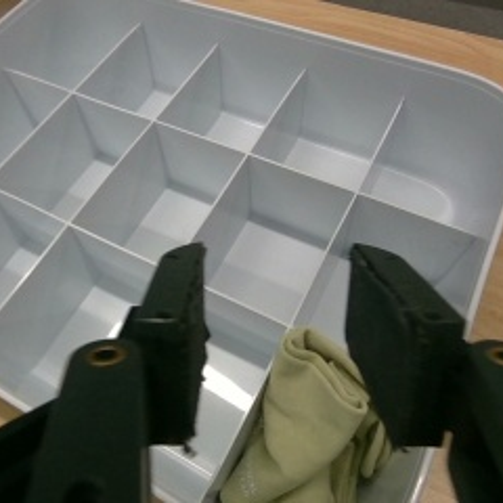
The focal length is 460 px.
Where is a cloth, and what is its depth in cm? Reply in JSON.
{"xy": [317, 445], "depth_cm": 17.8}
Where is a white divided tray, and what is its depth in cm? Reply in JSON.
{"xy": [135, 128], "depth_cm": 27.8}
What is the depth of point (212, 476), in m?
0.170
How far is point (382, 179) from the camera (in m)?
0.295
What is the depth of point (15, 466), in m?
0.064
